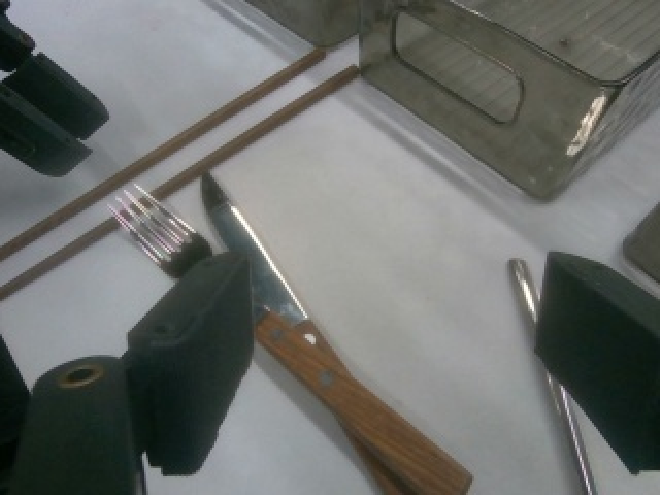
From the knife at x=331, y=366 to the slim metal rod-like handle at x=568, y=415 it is 0.097m.
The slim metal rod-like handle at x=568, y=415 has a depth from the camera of 0.174m.
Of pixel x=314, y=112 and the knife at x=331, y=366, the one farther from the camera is pixel x=314, y=112.
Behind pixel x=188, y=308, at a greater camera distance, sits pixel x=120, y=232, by 0.159m.
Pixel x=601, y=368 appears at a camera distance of 0.078m.
